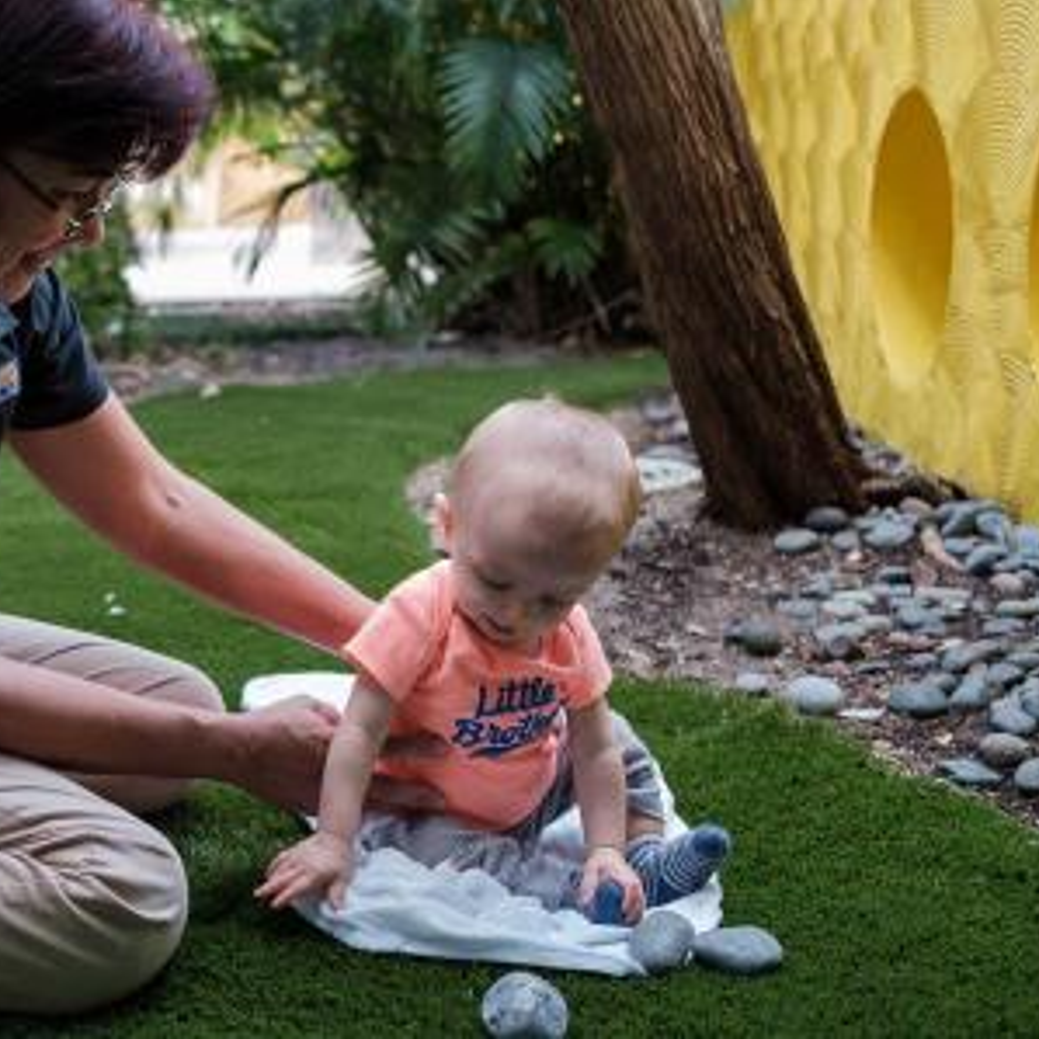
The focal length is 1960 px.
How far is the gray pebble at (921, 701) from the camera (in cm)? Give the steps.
Edges: (886, 698), (948, 699)
Actual size: about 9.6 cm
Apparent size = sqrt((948 - 886)^2 + (699 - 698)^2) = 62 px
Distance from the camera = focal length * actual size / apparent size = 1960 * 9.6 / 62 = 303.5 cm
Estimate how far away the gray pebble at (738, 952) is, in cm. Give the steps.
Edges: (692, 949), (783, 949)
Actual size: about 9.6 cm
Apparent size = 783 - 692 = 91 px
Distance from the camera = focal length * actual size / apparent size = 1960 * 9.6 / 91 = 206.8 cm
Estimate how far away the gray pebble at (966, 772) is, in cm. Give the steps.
Edges: (938, 766), (1002, 779)
Actual size: about 9.0 cm
Apparent size = sqrt((1002 - 938)^2 + (779 - 766)^2) = 65 px
Distance from the camera = focal length * actual size / apparent size = 1960 * 9.0 / 65 = 271.4 cm
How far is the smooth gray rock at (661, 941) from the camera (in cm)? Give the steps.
Edges: (626, 938), (696, 938)
Actual size: about 7.3 cm
Apparent size = 696 - 626 = 70 px
Distance from the camera = focal length * actual size / apparent size = 1960 * 7.3 / 70 = 204.4 cm
